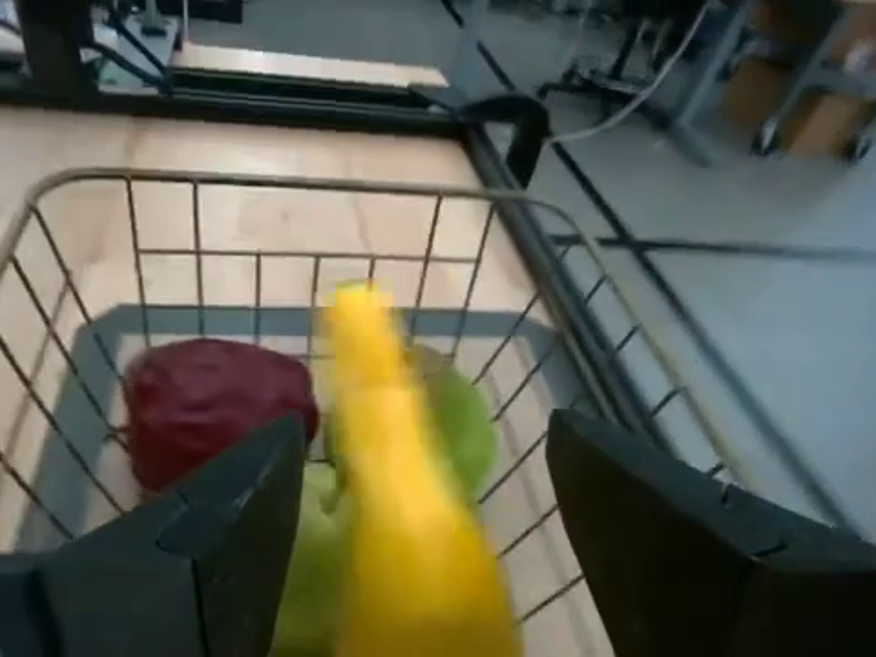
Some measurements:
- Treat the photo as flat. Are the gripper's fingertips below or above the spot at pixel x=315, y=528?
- above
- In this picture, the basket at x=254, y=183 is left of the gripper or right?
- left
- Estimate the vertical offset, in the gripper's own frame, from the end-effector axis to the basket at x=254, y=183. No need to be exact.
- up 28 millimeters
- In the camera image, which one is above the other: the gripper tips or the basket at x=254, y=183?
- the basket at x=254, y=183
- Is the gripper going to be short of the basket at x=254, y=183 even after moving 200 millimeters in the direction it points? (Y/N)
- N
